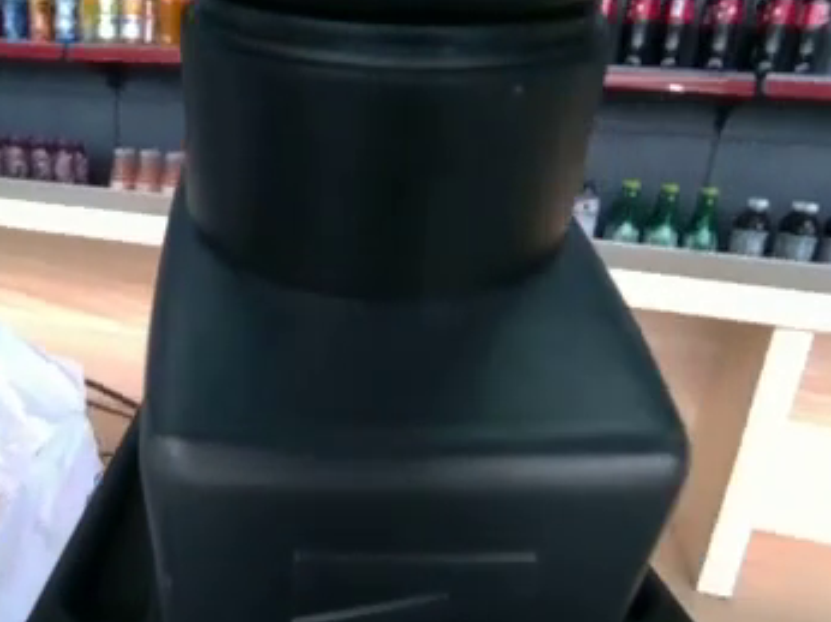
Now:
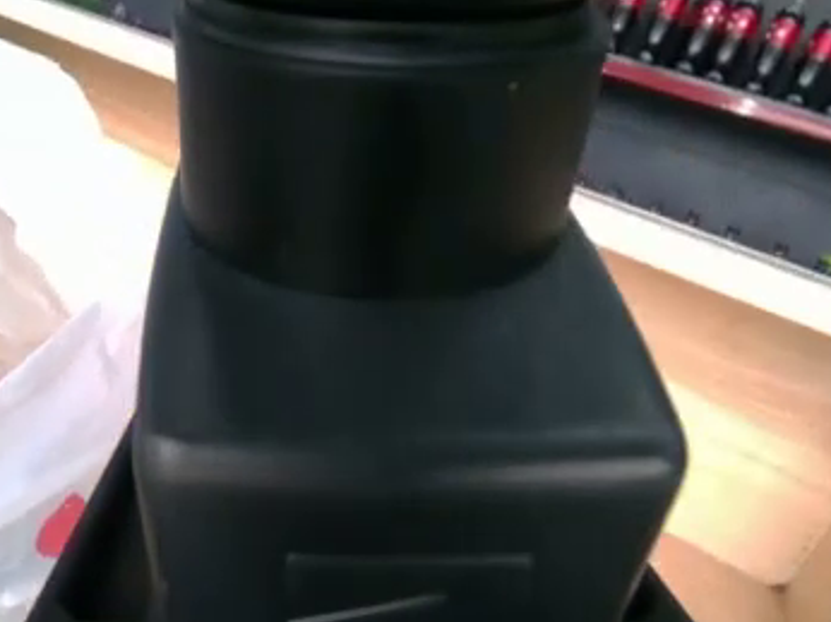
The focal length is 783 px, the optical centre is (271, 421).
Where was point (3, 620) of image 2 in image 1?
out of view
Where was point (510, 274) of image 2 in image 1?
on the gripper
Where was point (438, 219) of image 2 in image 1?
on the gripper
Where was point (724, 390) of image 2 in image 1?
hidden
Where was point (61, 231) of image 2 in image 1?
out of view
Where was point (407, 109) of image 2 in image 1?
on the gripper
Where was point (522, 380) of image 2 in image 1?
on the gripper
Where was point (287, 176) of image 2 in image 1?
on the gripper
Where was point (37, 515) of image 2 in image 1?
out of view
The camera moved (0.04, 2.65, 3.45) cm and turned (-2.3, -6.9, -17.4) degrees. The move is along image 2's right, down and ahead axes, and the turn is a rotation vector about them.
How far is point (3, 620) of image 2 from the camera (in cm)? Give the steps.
Match in image 1: out of view, so can't triangulate
Depth by eye ≈ 23.6 cm
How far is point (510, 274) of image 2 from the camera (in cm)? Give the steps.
Match in image 1: it moves with the camera, so can't triangulate
Depth by eye ≈ 6.4 cm
